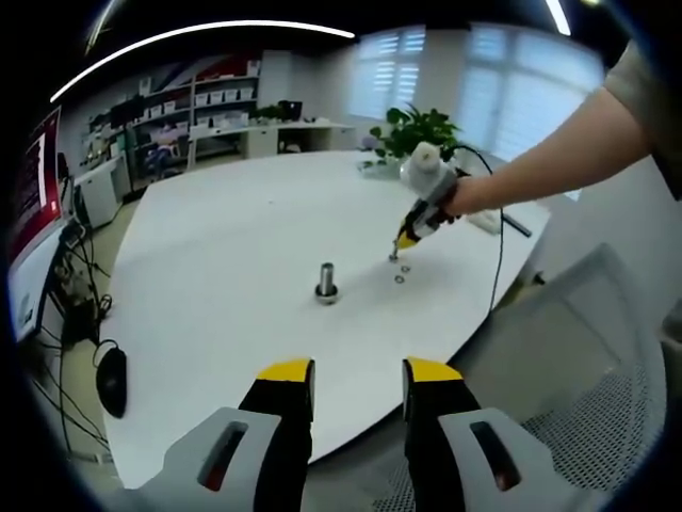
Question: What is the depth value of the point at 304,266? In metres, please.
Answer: 0.415m

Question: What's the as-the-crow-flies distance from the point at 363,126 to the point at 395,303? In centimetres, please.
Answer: 381.8cm

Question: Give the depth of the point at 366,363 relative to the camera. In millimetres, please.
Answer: 279mm

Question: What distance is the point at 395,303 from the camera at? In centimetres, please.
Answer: 37.1cm

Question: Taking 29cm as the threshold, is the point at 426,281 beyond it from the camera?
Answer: yes

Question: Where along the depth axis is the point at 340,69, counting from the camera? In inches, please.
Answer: 133.0in

